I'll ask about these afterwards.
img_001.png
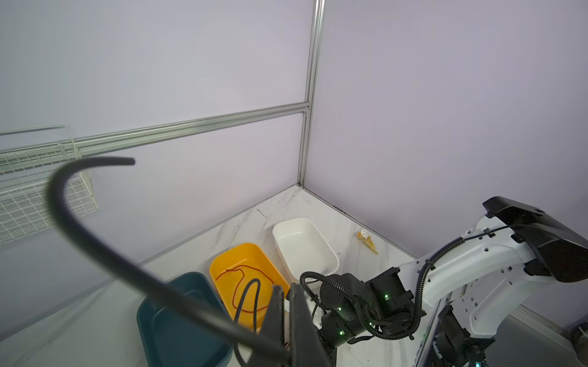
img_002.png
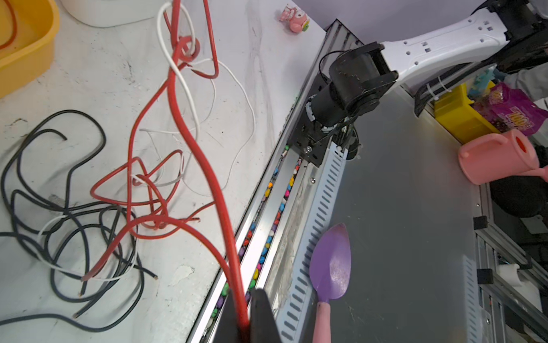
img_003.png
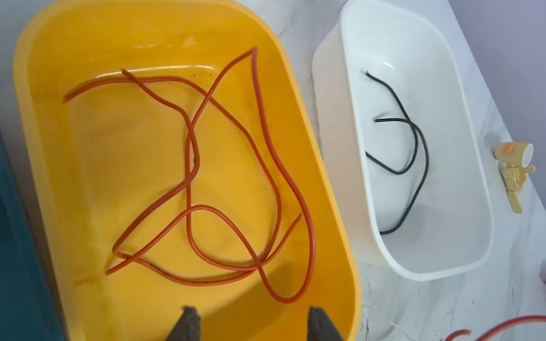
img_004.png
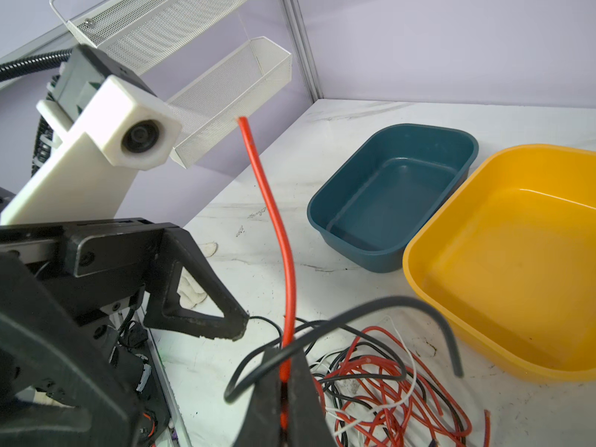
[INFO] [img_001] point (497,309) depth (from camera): 37.3 cm
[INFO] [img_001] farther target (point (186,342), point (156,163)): point (156,163)
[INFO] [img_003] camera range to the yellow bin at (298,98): 20.8 cm
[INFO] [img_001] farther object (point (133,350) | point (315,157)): point (315,157)
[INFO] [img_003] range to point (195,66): 23.7 cm
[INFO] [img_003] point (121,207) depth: 19.5 cm
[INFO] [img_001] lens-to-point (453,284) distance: 33.2 cm
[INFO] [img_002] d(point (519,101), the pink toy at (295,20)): 57.5 cm
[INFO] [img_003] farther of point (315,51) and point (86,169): point (315,51)
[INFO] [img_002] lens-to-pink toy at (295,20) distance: 54.2 cm
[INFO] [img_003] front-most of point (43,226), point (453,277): point (43,226)
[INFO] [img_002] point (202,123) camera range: 38.2 cm
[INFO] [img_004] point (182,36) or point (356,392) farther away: point (182,36)
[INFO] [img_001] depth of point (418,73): 63.8 cm
